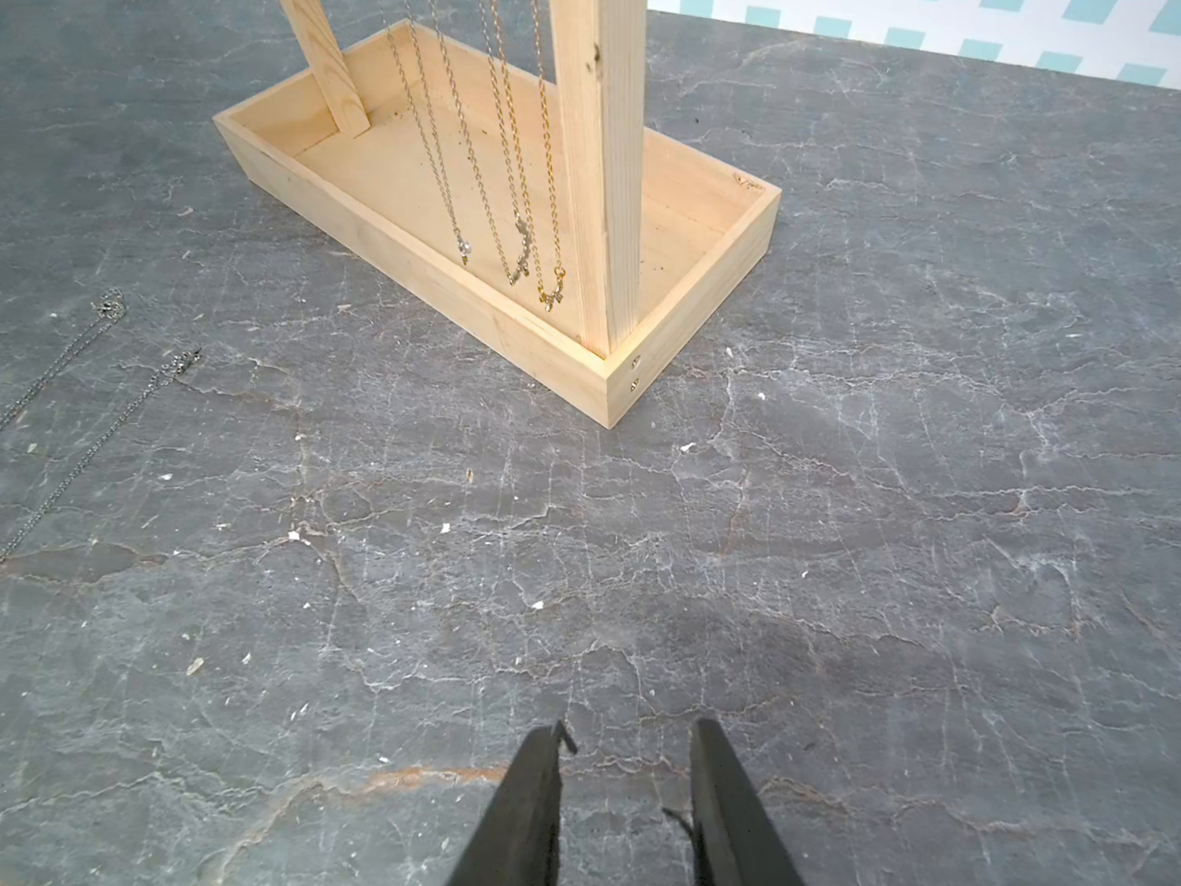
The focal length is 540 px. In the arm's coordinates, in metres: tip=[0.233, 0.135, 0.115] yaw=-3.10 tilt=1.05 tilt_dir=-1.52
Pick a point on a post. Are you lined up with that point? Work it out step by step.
Post: at (612, 51)
Where the gripper would land if lowered straight down: (628, 808)
Error right in the picture ≈ -0.005 m
Error up in the picture ≈ 0.163 m
Picture right, in the arm's axes = (cos(yaw), sin(yaw)) = (cos(-3.10), sin(-3.10)) = (-0.999, -0.042)
Picture up, in the arm's axes = (-sin(yaw), cos(yaw)) = (0.042, -0.999)
Move = error right · picture right + error up · picture up = -0.005 · (-0.999, -0.042) + 0.163 · (0.042, -0.999) = (0.012, -0.163) m
Target = tip + move = (0.233, 0.135) + (0.012, -0.163) = (0.245, -0.028) m
Length of the move = √(0.012² + (-0.163)²) = 0.163 m
Lined up (within 0.02 m)? 0.163 ≥ 0.02, so no
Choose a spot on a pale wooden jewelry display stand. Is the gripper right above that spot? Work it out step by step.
Pale wooden jewelry display stand: at (664, 214)
Where the gripper would land if lowered straight down: (628, 808)
Error right in the picture ≈ 0.021 m
Error up in the picture ≈ 0.295 m
Picture right, in the arm's axes = (cos(yaw), sin(yaw)) = (cos(-3.10), sin(-3.10)) = (-0.999, -0.042)
Picture up, in the arm's axes = (-sin(yaw), cos(yaw)) = (0.042, -0.999)
Move = error right · picture right + error up · picture up = 0.021 · (-0.999, -0.042) + 0.295 · (0.042, -0.999) = (-0.009, -0.296) m
Target = tip + move = (0.233, 0.135) + (-0.009, -0.296) = (0.224, -0.161) m
Length of the move = √((-0.009)² + (-0.296)²) = 0.296 m
Lined up (within 0.02 m)? 0.296 ≥ 0.02, so no
